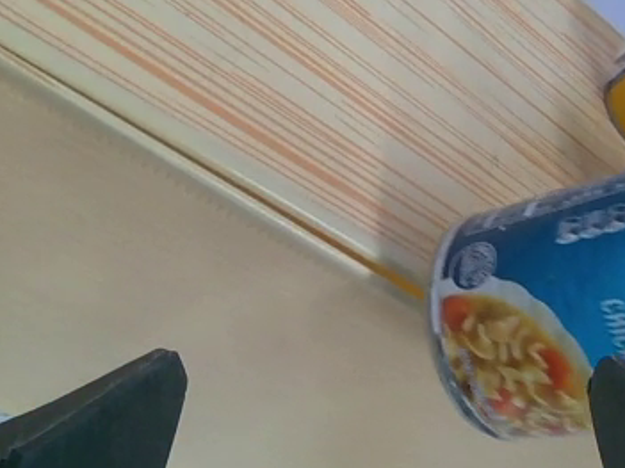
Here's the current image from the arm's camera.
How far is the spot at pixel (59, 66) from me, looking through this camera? About 0.221 m from the camera.
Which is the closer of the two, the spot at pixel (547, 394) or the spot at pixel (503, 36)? Pretty sure it's the spot at pixel (547, 394).
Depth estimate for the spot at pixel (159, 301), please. 0.300 m, roughly.
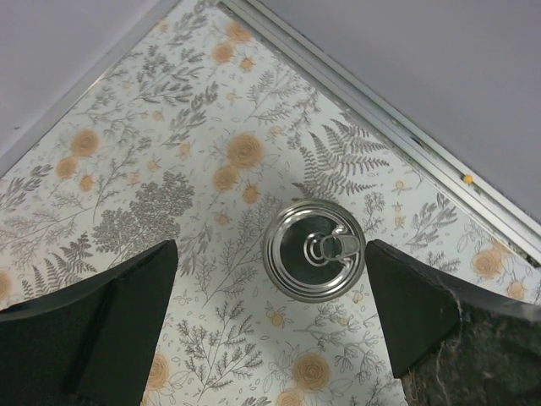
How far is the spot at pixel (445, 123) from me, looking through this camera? About 0.369 m from the camera.
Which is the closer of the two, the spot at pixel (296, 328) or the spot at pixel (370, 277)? Pretty sure it's the spot at pixel (370, 277).
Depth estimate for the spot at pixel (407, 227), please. 0.371 m, roughly.
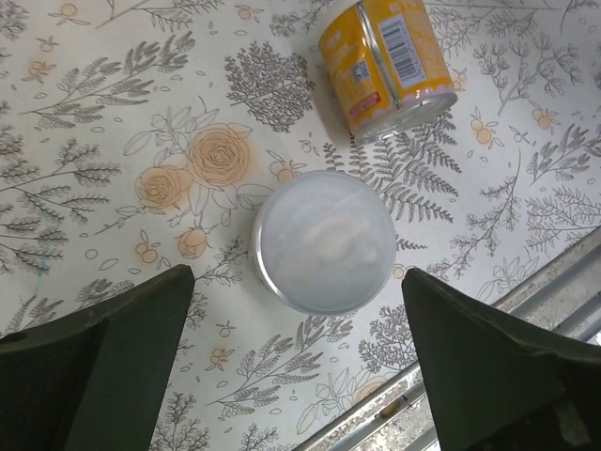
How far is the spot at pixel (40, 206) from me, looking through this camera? About 0.208 m from the camera.
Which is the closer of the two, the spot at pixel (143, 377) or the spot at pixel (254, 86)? Pretty sure it's the spot at pixel (143, 377).
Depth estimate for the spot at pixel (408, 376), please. 0.243 m, roughly.
